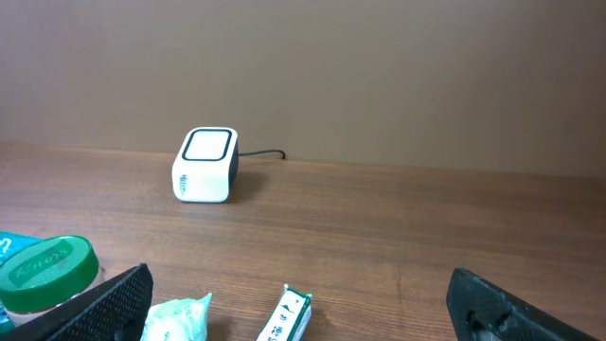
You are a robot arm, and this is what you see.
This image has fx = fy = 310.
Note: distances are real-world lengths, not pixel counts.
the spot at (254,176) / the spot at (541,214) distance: 19.0 inches
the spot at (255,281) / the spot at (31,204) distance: 16.3 inches
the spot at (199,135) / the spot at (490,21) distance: 20.7 inches
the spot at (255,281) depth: 13.6 inches
